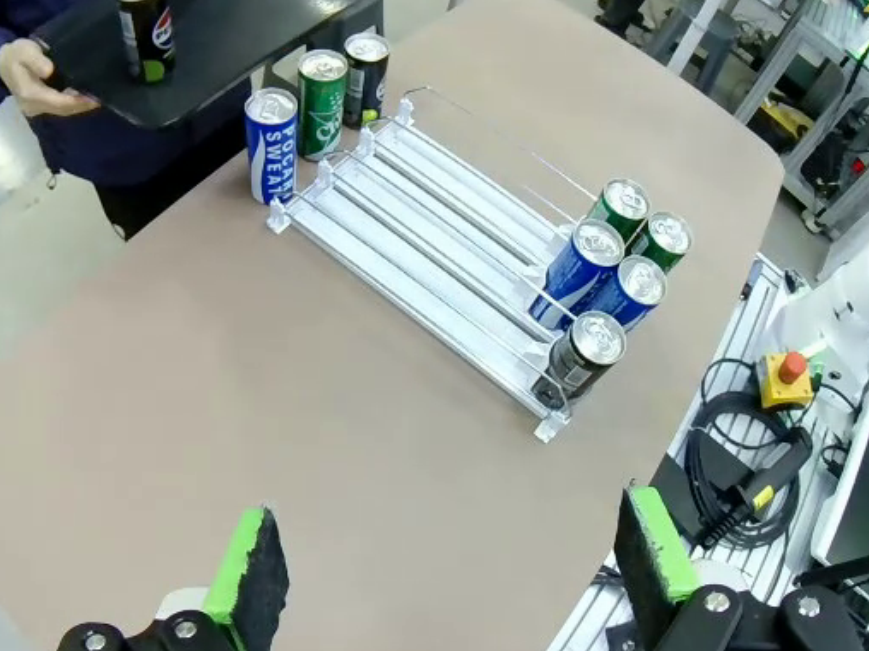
### How wide is the blue can seen at <271, 108> from the gripper's point of view (m)? No need to be exact. Return JSON.
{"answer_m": 0.05}

### What's the distance to the blue can seen at <271, 108> from the camera position (m)? No need to be exact. Return JSON.
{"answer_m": 0.57}

### Along the viewing direction, how far away is the green can seen at <324, 69> (m)? No need to be exact. Return JSON.
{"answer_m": 0.60}

